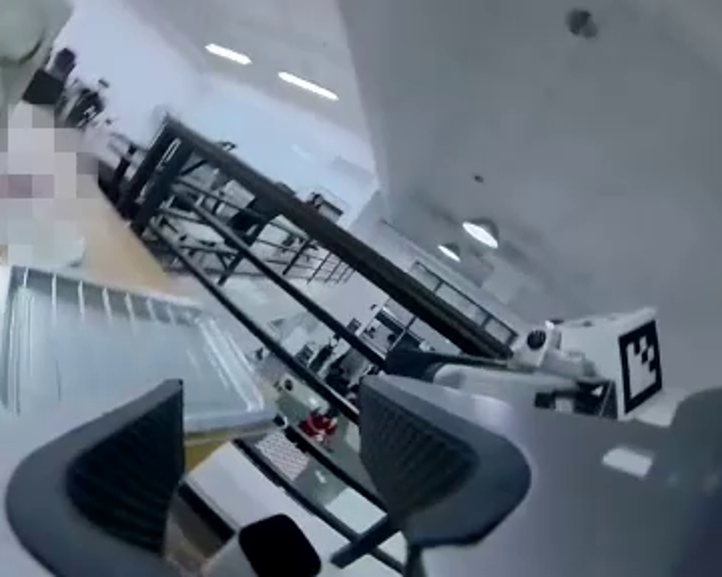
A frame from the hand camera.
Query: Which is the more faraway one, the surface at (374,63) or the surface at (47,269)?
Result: The surface at (374,63)
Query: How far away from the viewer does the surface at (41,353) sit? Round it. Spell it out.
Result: Seven inches
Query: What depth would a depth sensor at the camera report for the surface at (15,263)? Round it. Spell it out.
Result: Seven inches
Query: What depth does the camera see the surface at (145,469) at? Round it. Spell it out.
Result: Two inches
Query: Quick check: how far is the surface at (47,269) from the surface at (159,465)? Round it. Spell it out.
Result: Thirteen inches
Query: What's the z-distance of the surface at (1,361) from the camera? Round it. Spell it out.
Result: Five inches
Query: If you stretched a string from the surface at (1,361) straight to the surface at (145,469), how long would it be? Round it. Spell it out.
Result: Nine inches
